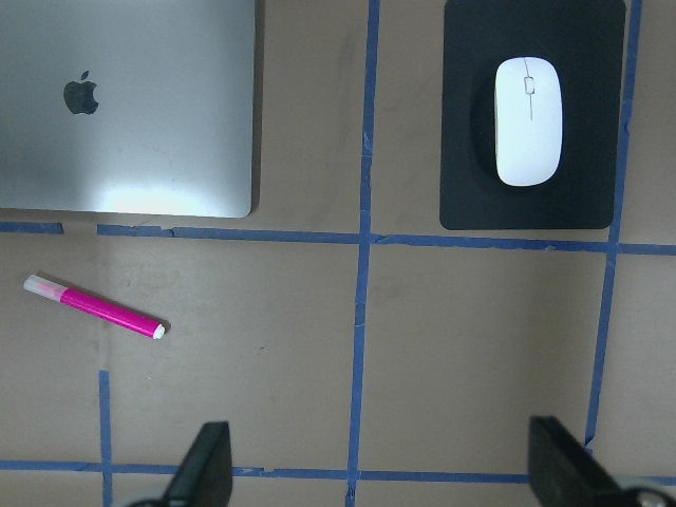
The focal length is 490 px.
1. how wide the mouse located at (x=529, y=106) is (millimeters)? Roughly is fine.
59 mm wide.
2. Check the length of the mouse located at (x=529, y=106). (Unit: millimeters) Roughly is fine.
It's about 112 mm long.
